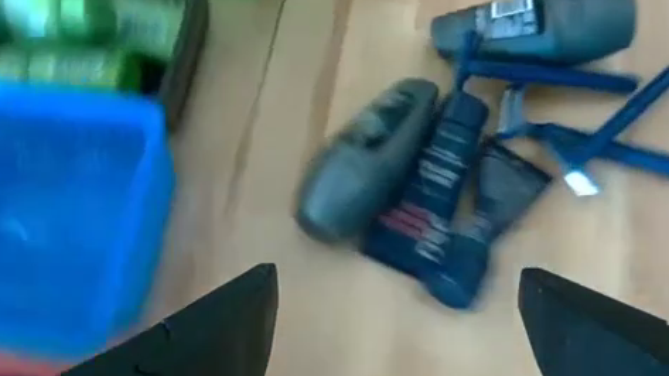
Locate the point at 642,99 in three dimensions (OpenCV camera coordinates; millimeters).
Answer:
(183, -53, 262)

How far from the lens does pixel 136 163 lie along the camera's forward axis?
0.278 metres

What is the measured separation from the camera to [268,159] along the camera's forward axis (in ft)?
0.906

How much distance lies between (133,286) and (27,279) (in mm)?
82

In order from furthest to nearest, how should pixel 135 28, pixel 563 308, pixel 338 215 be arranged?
pixel 135 28
pixel 338 215
pixel 563 308

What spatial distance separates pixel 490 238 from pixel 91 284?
22.2 cm

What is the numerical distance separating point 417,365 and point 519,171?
0.393 ft

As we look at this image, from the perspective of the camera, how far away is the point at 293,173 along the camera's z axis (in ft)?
0.894

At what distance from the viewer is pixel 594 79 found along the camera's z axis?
27.0cm

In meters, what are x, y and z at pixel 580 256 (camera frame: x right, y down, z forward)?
(0.137, 0.038, 0.246)

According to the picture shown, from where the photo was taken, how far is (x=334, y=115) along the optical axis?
283 millimetres

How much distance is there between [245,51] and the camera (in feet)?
0.986

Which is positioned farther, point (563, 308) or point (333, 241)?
point (333, 241)

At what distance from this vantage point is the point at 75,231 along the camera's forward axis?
271mm

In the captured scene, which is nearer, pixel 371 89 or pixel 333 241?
pixel 333 241

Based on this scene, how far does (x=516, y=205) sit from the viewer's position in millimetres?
244

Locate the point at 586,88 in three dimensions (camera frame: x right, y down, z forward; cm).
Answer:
(15.7, -6.2, 27.8)

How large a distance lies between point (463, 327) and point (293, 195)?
12.0 centimetres

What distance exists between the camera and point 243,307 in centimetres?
8.2

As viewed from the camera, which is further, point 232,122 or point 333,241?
point 232,122

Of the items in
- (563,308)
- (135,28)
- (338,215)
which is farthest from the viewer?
(135,28)

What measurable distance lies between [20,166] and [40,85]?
68mm

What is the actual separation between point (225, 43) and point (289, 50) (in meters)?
0.042
